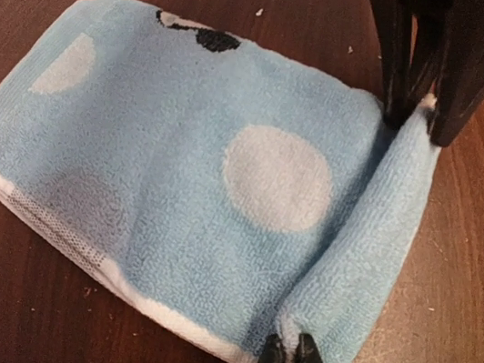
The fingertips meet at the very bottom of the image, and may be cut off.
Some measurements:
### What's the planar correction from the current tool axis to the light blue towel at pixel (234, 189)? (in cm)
Left 2.1cm and up 4.1cm

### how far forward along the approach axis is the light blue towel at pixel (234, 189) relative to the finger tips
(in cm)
3.9cm

